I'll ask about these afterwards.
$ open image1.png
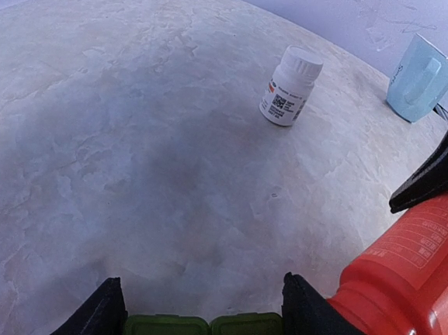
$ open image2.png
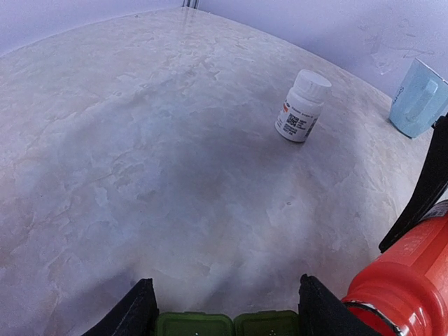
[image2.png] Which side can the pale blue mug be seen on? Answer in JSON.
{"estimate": "right"}
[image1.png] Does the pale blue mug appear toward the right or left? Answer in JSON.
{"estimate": "right"}
